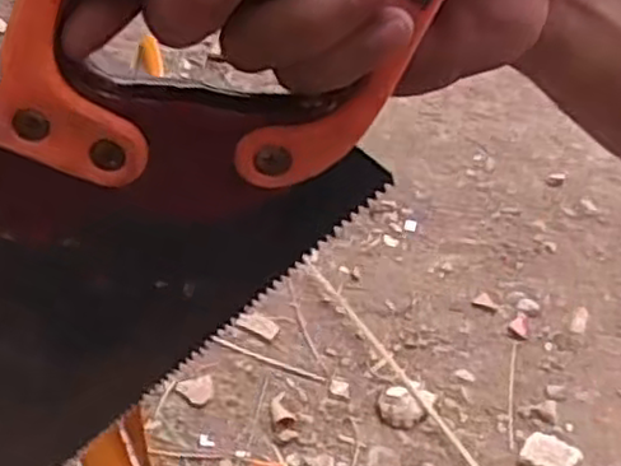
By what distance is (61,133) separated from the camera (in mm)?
256

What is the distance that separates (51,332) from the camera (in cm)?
32.2

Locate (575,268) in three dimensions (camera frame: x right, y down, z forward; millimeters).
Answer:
(327, 43, 1110)

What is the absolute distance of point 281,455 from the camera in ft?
2.88

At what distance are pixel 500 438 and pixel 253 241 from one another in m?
0.68

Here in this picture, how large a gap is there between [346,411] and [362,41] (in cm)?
73.5

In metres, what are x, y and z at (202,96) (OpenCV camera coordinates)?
(-0.034, -0.043, 0.265)

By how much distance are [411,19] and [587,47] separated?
0.09m

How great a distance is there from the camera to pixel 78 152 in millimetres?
260

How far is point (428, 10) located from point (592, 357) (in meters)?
0.83

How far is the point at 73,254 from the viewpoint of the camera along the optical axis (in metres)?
0.30

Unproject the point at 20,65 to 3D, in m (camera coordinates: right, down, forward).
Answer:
(-0.086, -0.050, 0.242)

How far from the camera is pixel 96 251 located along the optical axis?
0.982 feet

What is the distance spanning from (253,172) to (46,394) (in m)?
0.14

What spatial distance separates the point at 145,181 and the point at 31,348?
0.323 ft

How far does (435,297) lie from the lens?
1.05 meters

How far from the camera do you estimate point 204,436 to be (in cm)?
88.7

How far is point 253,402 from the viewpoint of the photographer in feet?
3.02
